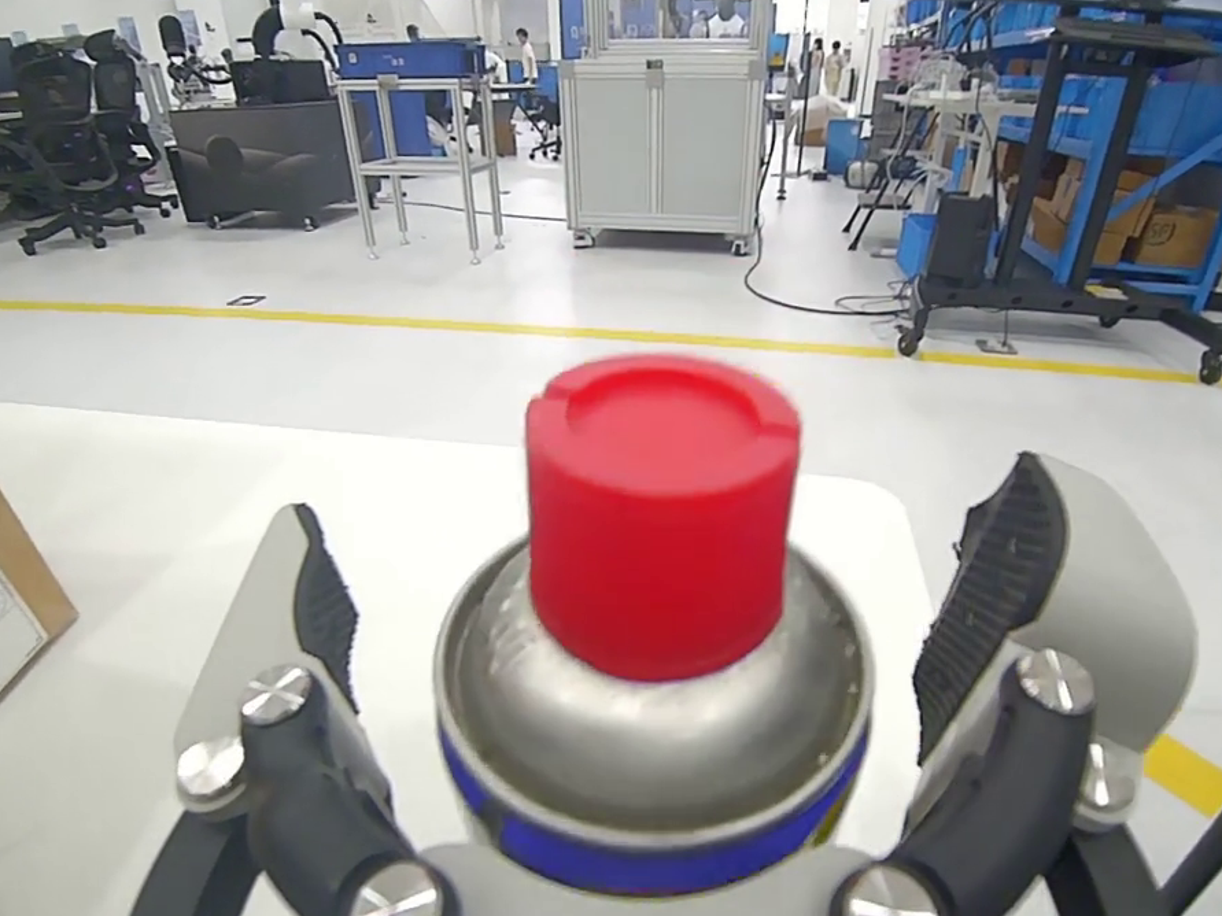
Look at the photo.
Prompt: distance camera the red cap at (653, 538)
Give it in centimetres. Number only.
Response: 6.6

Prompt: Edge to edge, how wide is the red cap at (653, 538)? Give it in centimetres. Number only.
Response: 2.9

